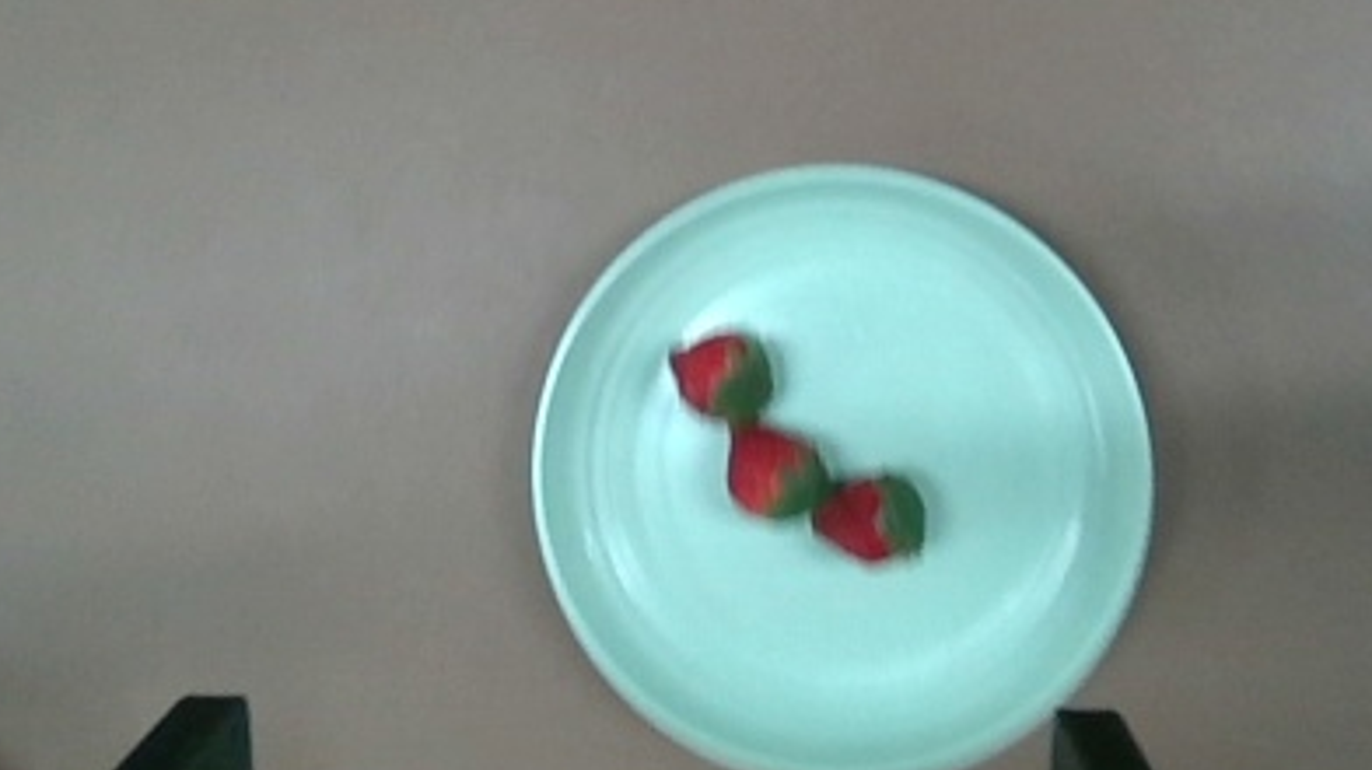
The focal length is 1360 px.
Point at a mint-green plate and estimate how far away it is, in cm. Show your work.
Pixel: (950, 358)
Opposite edges: (533, 477), (1149, 477)
Size in pixels = 1149 - 533 = 616 px
Actual size ≈ 19.9 cm
Distance = focal length * actual size / size in pixels = 1360 * 19.9 / 616 = 43.9 cm
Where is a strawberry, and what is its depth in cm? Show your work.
Pixel: (873, 516)
Opposite edges: (813, 519), (922, 519)
Size in pixels = 922 - 813 = 109 px
Actual size ≈ 3.5 cm
Distance = focal length * actual size / size in pixels = 1360 * 3.5 / 109 = 43.7 cm
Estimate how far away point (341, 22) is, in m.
0.475
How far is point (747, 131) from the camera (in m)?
0.465
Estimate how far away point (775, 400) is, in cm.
46.0
